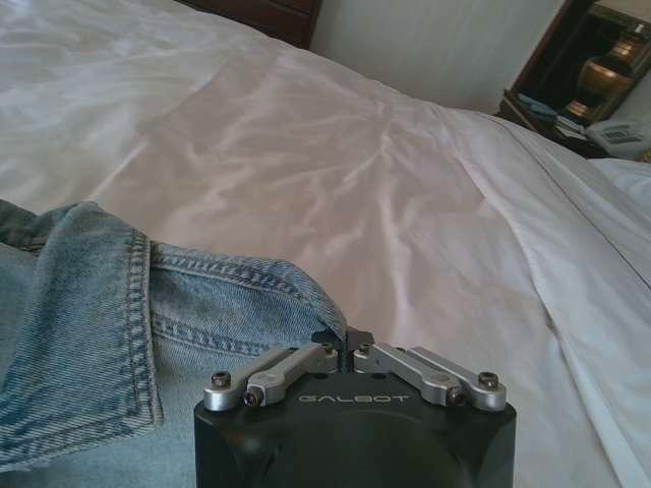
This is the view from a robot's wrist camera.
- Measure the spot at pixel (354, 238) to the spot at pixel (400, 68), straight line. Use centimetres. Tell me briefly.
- Best guess: 293.4 cm.
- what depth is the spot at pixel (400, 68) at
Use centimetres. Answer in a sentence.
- The camera is 307.9 cm from the spot at pixel (400, 68).
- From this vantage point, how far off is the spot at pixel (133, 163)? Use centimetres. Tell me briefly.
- Around 50.0 cm.
